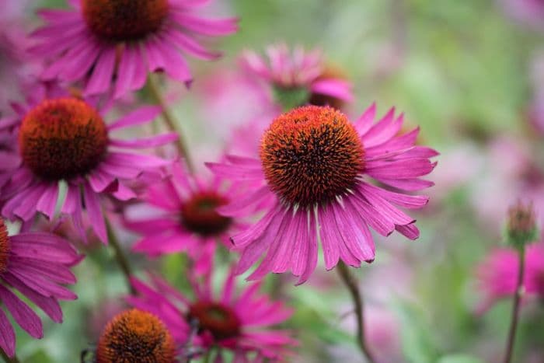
how wide would u say the flower center disc seen at x=311, y=155 is
[mm] Just the number.
Answer: 35
Is the magenta flower head seen at x=326, y=189 more than 40 mm in width? True or false?
Answer: True.
Longest visible extent of the unopened bud seen at x=521, y=225 (mm)? Just the number.
Answer: 18
For my lab report, what is the width of the unopened bud seen at x=521, y=225 (mm)? Just the number.
Answer: 12
